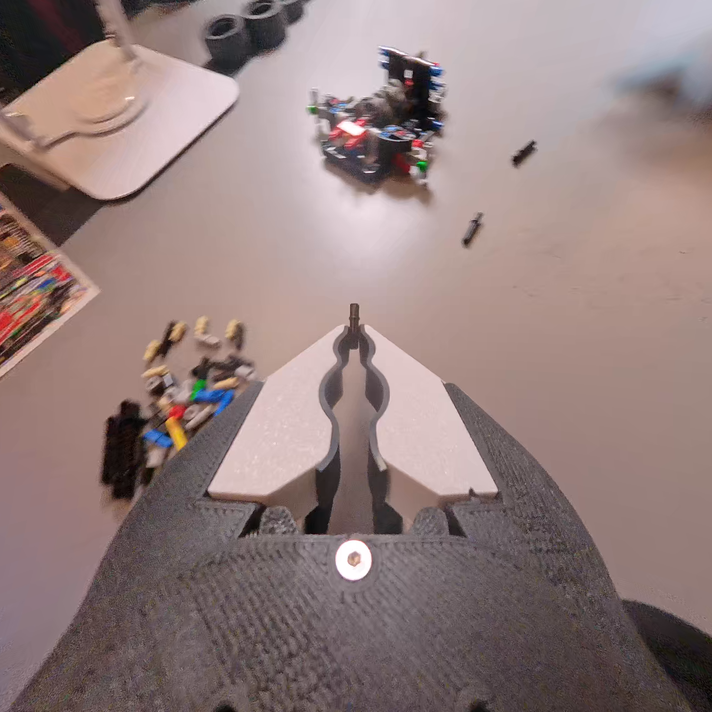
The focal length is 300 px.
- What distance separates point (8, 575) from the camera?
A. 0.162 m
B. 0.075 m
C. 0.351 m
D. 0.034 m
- A. 0.162 m
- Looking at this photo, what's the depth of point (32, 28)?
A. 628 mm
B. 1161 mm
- B. 1161 mm
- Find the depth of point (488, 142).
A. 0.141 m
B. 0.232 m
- B. 0.232 m
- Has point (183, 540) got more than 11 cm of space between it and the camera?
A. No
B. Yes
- A. No
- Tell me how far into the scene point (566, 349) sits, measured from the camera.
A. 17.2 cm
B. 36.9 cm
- A. 17.2 cm
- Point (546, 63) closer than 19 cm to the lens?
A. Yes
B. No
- B. No
